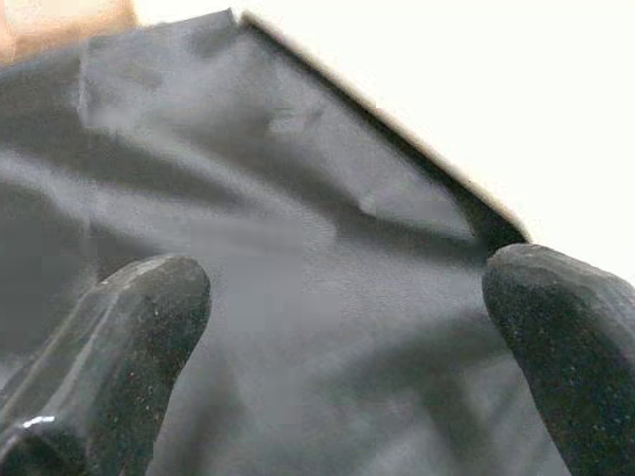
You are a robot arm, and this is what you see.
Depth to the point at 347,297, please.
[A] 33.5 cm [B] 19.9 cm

[B] 19.9 cm

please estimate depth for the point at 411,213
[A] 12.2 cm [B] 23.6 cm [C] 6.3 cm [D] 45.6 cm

[B] 23.6 cm

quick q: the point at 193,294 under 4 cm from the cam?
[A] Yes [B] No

[B] No

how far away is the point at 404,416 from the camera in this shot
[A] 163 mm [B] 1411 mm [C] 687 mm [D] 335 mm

[A] 163 mm

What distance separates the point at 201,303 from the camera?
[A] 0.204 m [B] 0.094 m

[B] 0.094 m

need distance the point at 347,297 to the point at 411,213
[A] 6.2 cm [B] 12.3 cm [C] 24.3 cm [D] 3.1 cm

[A] 6.2 cm

